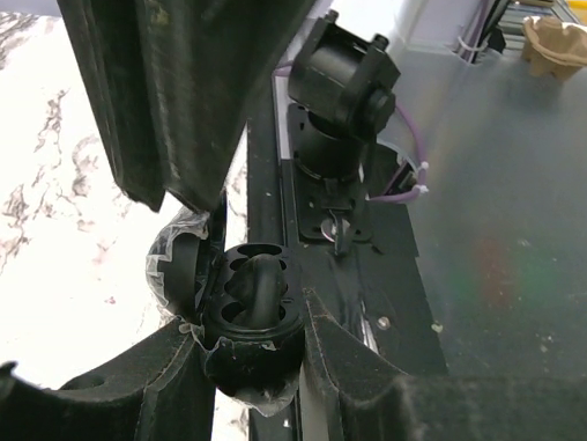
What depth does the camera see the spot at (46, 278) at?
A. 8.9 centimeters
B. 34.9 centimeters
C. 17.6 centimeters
B.
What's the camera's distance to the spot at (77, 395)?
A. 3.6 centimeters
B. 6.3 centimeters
B.
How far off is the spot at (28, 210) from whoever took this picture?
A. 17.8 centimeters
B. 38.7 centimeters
B.
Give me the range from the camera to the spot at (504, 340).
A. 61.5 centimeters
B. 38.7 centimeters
B.
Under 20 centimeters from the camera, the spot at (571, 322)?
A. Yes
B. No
B.
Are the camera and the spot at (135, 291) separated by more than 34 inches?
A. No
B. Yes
A.
